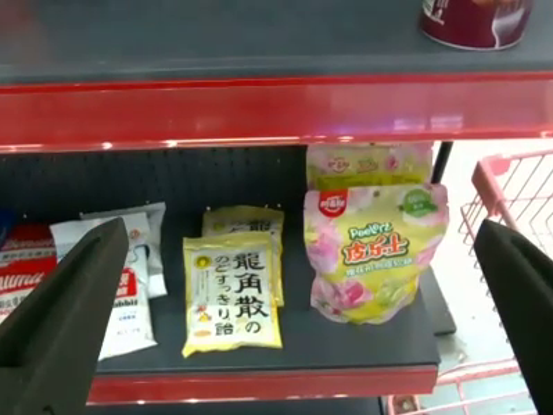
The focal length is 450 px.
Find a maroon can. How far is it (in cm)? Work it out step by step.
Pixel: (474, 25)
Endpoints: (422, 24), (524, 24)
Apparent span = 524 - 422 = 102 px
True span ≈ 7.2 cm
Distance = focal length * true span / apparent span = 450 * 7.2 / 102 = 31.8 cm
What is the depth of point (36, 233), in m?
0.74
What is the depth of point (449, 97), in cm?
32.3
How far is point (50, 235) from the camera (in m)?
0.74
